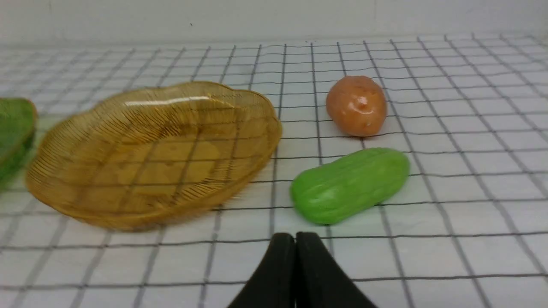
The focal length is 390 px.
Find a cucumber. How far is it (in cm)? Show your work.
Pixel: (341, 187)
Edges: (342, 157), (361, 211)
Apparent size = √((361 − 342)² + (211 − 157)²) = 57 px
Physical size ≈ 5.1 cm
Depth = focal length × physical size ÷ apparent size = 390 × 5.1 ÷ 57 = 34.9 cm
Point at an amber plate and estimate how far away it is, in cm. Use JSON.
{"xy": [147, 158], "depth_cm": 43.3}
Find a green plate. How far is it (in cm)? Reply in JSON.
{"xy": [18, 109], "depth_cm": 46.6}
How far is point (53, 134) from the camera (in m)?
0.414
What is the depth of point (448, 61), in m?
0.613
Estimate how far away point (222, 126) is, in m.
0.474
